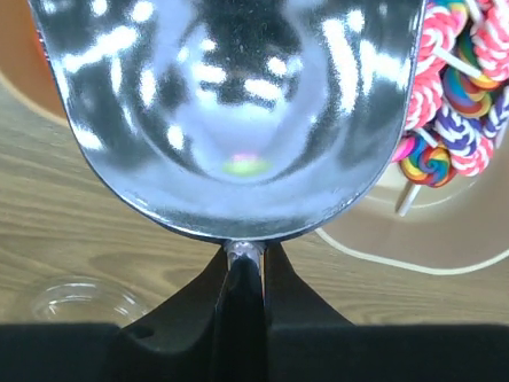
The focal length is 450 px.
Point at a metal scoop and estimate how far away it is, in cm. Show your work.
Pixel: (234, 88)
Edge pixels: (59, 87), (409, 87)
Apparent size = 409 − 59 = 350 px
Real size ≈ 6.5 cm
Distance from the camera = focal length × real size ÷ apparent size = 450 × 6.5 ÷ 350 = 8.4 cm
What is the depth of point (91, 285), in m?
0.219
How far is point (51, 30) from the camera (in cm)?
7.3
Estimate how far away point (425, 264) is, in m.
0.177
